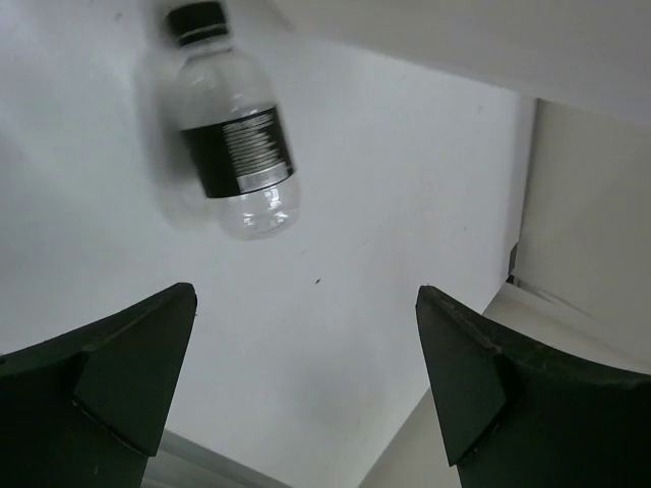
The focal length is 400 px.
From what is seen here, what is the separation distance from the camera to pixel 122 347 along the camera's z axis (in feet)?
0.32

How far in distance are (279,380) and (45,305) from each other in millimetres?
271

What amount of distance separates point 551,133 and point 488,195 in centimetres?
16.2

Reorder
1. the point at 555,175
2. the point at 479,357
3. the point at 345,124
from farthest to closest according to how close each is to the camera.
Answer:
1. the point at 555,175
2. the point at 345,124
3. the point at 479,357

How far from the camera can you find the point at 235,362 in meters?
0.39

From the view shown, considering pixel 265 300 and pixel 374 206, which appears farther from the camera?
pixel 374 206

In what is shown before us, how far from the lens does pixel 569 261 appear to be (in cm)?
84.0

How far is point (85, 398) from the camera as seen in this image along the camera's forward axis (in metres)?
0.08

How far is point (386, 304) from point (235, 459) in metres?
0.27

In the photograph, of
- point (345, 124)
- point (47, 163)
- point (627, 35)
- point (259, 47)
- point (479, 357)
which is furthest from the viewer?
point (345, 124)

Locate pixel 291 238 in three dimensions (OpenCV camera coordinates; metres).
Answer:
(-0.024, -0.009, 0.371)

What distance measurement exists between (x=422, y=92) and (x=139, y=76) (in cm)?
29.5

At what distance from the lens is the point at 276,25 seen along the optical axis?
10.68 inches

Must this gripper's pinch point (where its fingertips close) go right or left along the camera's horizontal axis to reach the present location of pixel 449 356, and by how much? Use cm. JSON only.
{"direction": "right", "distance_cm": 4.3}

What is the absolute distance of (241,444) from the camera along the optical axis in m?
0.45

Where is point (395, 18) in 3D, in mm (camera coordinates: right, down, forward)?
(36, -107, 184)

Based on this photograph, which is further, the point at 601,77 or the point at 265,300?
the point at 265,300

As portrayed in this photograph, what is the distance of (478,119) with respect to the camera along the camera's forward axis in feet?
1.75

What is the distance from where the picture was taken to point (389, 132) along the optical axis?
0.41 metres

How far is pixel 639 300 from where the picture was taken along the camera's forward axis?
770mm

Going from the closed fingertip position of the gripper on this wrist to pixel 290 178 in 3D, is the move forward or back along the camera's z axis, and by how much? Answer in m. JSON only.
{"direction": "forward", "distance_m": 0.098}

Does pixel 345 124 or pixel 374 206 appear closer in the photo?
pixel 345 124

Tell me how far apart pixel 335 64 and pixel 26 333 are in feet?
0.95

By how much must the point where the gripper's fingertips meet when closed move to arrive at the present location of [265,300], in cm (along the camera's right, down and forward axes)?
(-4.4, 3.3, 23.2)

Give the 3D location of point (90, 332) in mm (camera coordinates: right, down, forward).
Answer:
(-54, 20, 94)

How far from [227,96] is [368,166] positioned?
21.5cm

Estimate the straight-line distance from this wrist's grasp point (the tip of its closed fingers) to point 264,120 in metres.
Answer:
0.12
